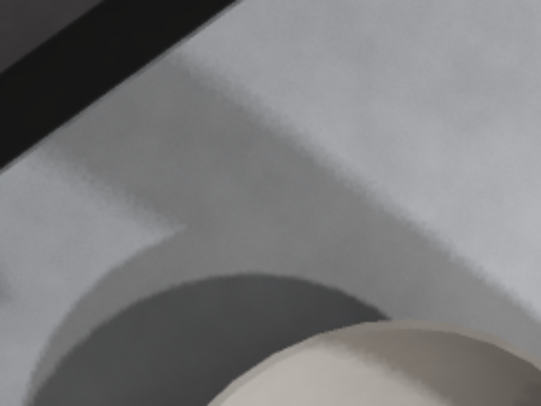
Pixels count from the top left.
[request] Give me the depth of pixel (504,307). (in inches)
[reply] 9.1 in
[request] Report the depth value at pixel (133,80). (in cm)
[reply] 21.3 cm
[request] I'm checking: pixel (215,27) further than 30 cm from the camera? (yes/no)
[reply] No
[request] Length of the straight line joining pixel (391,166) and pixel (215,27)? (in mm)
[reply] 86 mm
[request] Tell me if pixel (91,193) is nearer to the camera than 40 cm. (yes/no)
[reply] Yes
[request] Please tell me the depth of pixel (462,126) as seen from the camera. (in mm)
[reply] 226 mm
